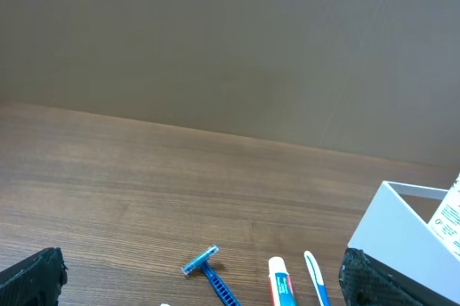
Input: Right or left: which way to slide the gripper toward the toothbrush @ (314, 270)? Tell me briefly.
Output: Right, as far as I can tell.
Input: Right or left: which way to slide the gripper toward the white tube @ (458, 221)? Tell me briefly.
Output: Right, as far as I can tell.
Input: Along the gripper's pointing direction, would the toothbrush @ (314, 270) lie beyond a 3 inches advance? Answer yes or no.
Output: Yes
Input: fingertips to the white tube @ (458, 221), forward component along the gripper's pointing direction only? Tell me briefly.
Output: Approx. 4.8 inches.
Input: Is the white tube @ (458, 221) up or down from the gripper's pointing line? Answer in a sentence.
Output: Shift down.
